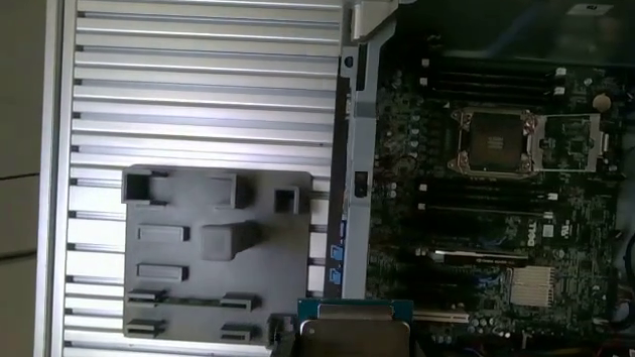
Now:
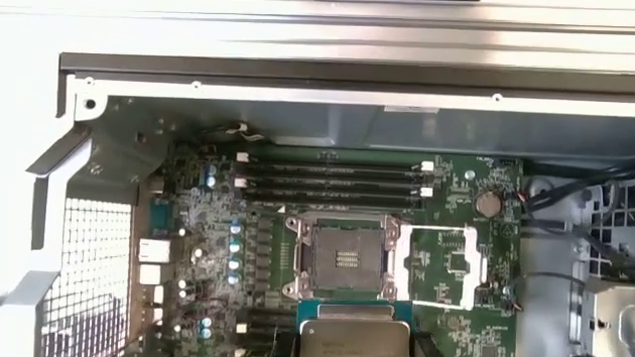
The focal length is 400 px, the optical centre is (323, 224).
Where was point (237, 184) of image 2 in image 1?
[421, 82]
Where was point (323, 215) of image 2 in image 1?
[478, 109]
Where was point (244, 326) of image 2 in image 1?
[424, 186]
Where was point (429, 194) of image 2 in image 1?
[562, 92]
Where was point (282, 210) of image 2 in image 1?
[447, 105]
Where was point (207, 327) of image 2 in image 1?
[393, 189]
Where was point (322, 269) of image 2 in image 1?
[476, 150]
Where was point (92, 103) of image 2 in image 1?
out of view
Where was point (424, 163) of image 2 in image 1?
[558, 70]
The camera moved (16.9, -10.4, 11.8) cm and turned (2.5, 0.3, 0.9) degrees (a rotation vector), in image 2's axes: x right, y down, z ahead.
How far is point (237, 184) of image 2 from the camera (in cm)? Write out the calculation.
Same point in image 1: (421, 82)
Lens distortion: small
Corrected for the turn = (421, 82) rotated by (-2.5, -0.3, -0.9) degrees = (415, 100)
Shift in x = 415 - 237 = 178 px
Pixels from centre = 415 - 323 = 92 px
Depth = (focal length * move right - pixels from centre * move ahead) / shift = (400 * 16.9 - 92 * 11.8) / 178 = (6760 - 1085.6) / 178 = 5674.4 / 178 = 31.9 cm
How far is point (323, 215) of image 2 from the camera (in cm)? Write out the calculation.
Same point in image 1: (478, 109)
Lens distortion: small
Corrected for the turn = (478, 109) rotated by (-2.5, -0.3, -0.9) degrees = (472, 126)
Shift in x = 472 - 323 = 149 px
Pixels from centre = 472 - 323 = 149 px
Depth = (focal length * move right - pixels from centre * move ahead) / shift = (400 * 16.9 - 149 * 11.8) / 149 = (6760 - 1758.2) / 149 = 5001.8 / 149 = 33.6 cm
